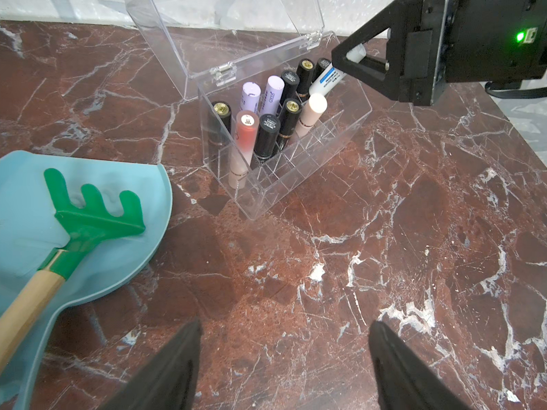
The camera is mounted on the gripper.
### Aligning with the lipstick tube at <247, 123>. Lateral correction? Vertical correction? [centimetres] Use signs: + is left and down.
2.9, -5.9

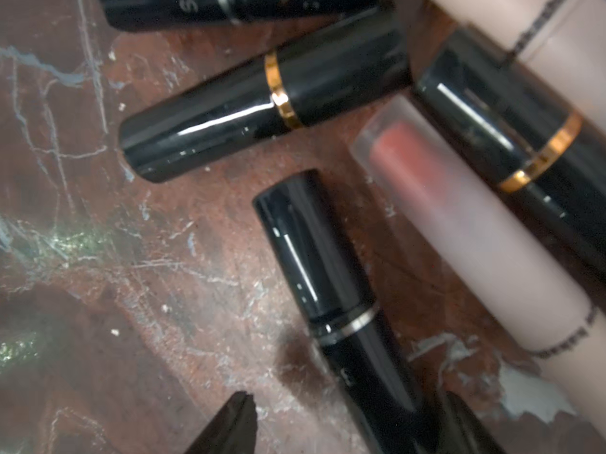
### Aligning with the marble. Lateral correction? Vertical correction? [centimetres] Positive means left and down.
9.6, -0.8

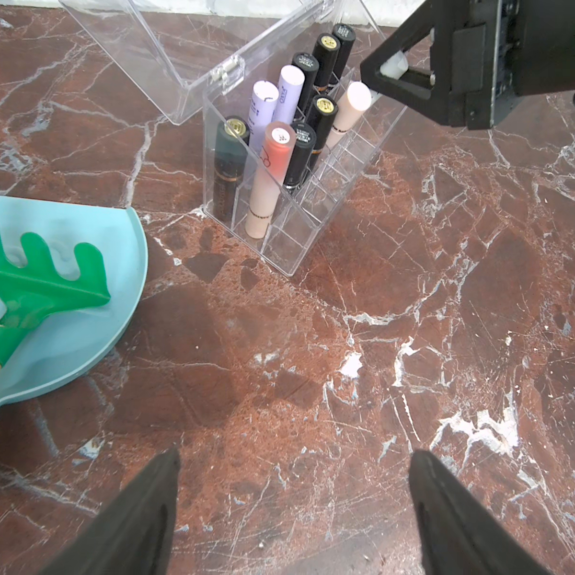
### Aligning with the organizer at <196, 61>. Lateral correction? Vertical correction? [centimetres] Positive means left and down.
9.4, -13.0

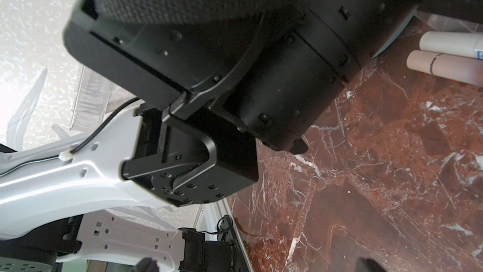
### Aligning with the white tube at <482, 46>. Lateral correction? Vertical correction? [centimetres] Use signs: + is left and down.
-18.3, -5.4

